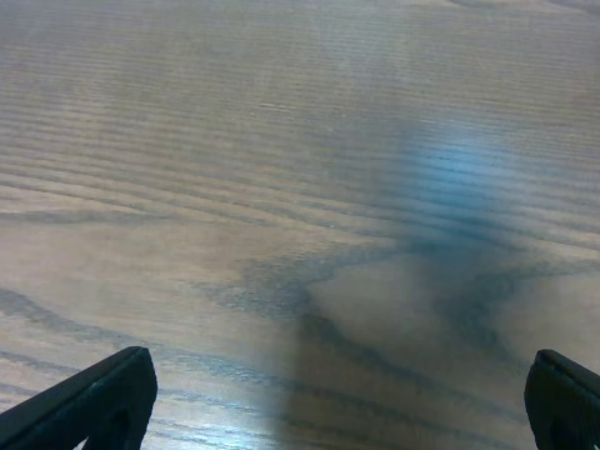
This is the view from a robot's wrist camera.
Question: What depth would a depth sensor at the camera report for point <188, 384>? A rough figure will do.
Answer: It's about 19 cm away.

Question: Compute the depth of point <145, 274> in camera coordinates. A rough figure will do.
Answer: I'd estimate 22 cm.

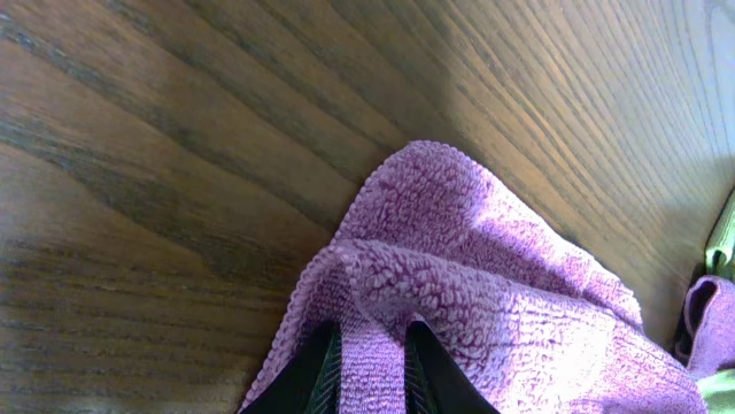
Question: What depth would a depth sensor at the camera report for point <674, 216>? A rough figure will do.
Answer: It's about 29 cm away.

Question: Compute the depth of point <683, 63> in camera coordinates. A rough figure will do.
Answer: I'd estimate 24 cm.

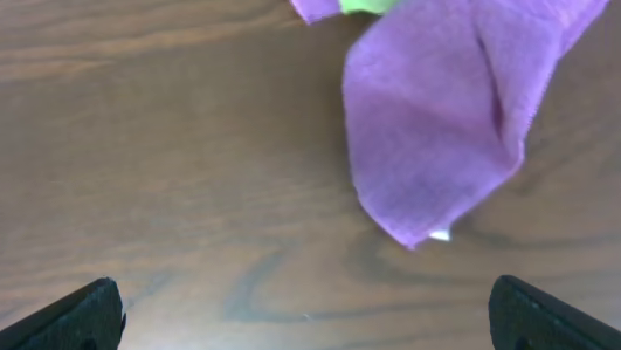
Question: What depth would a depth sensor at the camera report for point <350, 309>? A rough figure will do.
Answer: It's about 26 cm away.

Question: Compute the depth of point <256, 23> in camera coordinates. A rough figure will do.
Answer: I'd estimate 32 cm.

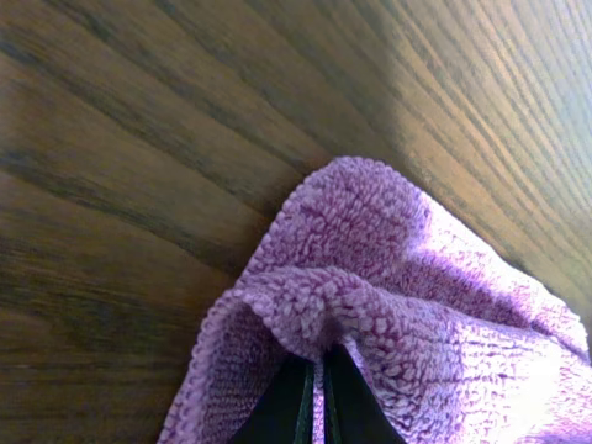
Question: What depth would a depth sensor at the camera report for the cloth seen at <413, 307>? A rough figure will do.
Answer: It's about 11 cm away.

Question: Compute the depth of point <317, 84> in camera coordinates. A rough figure will do.
Answer: I'd estimate 9 cm.

